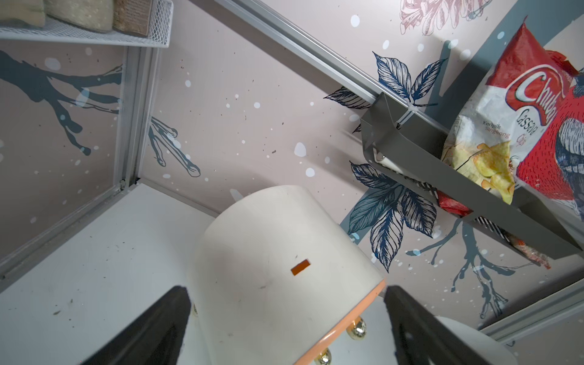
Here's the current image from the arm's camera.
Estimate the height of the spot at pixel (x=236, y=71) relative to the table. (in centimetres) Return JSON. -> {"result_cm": 30.8}
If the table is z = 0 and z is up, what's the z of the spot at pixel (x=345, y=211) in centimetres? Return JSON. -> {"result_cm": 14.9}
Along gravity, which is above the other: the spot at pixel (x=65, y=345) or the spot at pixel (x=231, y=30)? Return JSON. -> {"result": "spot at pixel (x=231, y=30)"}
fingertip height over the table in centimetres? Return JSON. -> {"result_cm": 31.7}
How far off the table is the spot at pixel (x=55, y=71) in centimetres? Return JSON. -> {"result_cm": 22.5}
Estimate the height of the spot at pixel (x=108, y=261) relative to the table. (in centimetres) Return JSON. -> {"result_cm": 0.0}
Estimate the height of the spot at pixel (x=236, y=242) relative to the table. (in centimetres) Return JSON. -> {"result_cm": 20.8}
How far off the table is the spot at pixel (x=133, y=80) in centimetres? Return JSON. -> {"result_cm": 20.8}
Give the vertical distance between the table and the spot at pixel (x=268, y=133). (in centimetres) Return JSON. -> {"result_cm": 23.1}
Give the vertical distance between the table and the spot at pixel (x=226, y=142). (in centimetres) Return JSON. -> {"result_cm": 16.6}
